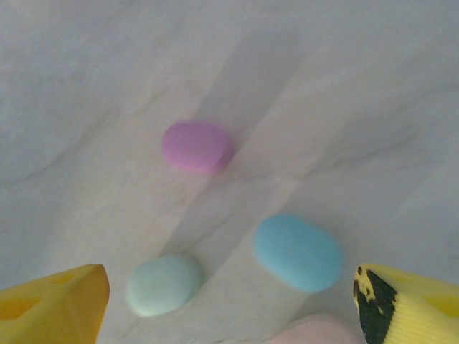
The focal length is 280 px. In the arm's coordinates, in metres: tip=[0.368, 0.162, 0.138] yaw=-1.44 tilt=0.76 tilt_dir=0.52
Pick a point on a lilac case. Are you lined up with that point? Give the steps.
Lilac case: pixel (195, 147)
Spot straight below the gripper: (282, 259)
Error right in the picture ≈ -0.064 m
Error up in the picture ≈ 0.084 m
Picture right, in the arm's axes = (cos(yaw), sin(yaw)) = (cos(-1.44), sin(-1.44)) = (0.130, -0.991)
Picture up, in the arm's axes = (-sin(yaw), cos(yaw)) = (0.991, 0.130)
Move = error right * picture right + error up * picture up = -0.064 * (0.130, -0.991) + 0.084 * (0.991, 0.130) = (0.075, 0.074) m
Target = tip + move = (0.368, 0.162) + (0.075, 0.074) = (0.443, 0.236) m
Distance to move = sqrt(0.075^2 + 0.074^2) = 0.105 m
Lined up (within 0.02 m)? 0.105 >= 0.02, so no
